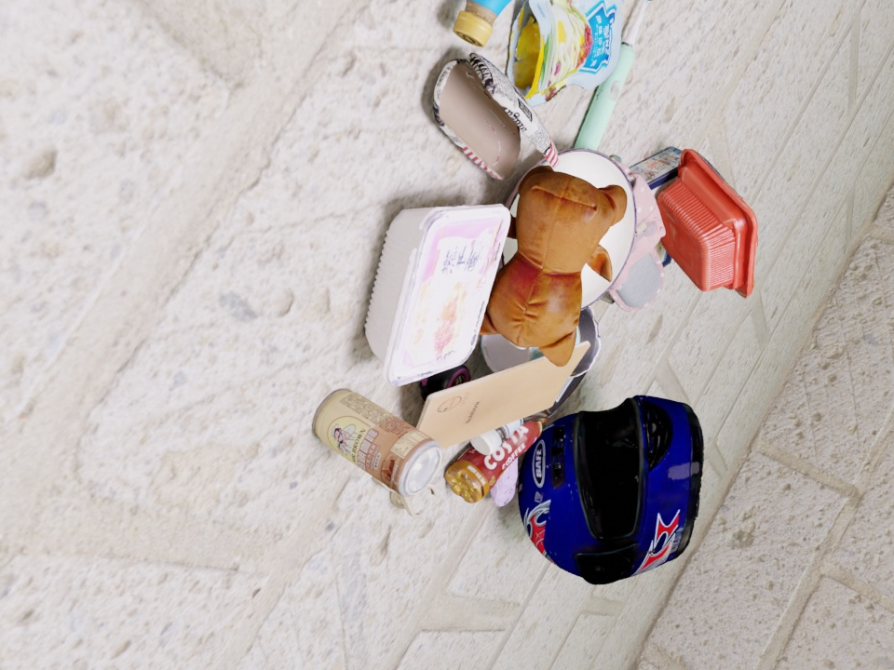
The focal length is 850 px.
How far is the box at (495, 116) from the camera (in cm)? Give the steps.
Opposite edges: (460, 58), (552, 166)
Physical size ≈ 13.0 cm
Size in the image = sqrt((552 - 460)^2 + (166 - 58)^2) = 142 px
Distance from the camera = focal length * physical size / size in the image = 850 * 13.0 / 142 = 77.8 cm
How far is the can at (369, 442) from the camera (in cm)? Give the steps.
Opposite edges: (318, 406), (433, 478)
Physical size ≈ 12.6 cm
Size in the image = sqrt((433 - 318)^2 + (478 - 406)^2) = 136 px
Distance from the camera = focal length * physical size / size in the image = 850 * 12.6 / 136 = 78.8 cm
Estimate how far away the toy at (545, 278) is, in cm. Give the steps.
Opposite edges: (575, 175), (530, 348)
Physical size ≈ 18.4 cm
Size in the image = sqrt((575 - 530)^2 + (348 - 175)^2) = 179 px
Distance from the camera = focal length * physical size / size in the image = 850 * 18.4 / 179 = 87.4 cm
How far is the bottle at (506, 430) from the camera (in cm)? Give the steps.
Opposite edges: (471, 446), (589, 368)
Physical size ≈ 18.2 cm
Size in the image = sqrt((589 - 471)^2 + (446 - 368)^2) = 141 px
Distance from the camera = focal length * physical size / size in the image = 850 * 18.2 / 141 = 109.7 cm
